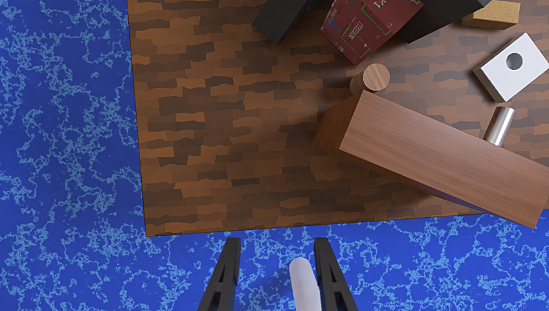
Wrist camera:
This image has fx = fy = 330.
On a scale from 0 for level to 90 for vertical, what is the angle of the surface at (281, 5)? 34 degrees
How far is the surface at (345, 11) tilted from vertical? 0 degrees
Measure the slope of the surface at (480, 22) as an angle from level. 89 degrees
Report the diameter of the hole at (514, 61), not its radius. 2.3cm
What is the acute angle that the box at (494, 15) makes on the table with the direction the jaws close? 6 degrees
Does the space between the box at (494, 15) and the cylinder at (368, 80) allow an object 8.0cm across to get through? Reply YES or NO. YES
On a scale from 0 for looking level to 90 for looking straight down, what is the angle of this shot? 87 degrees
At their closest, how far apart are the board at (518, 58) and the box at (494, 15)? 1.8cm
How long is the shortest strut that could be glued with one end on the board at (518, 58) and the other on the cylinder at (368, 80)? 14.1cm
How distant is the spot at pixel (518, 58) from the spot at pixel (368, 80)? 23.0cm
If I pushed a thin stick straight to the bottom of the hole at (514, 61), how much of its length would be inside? 1.5cm
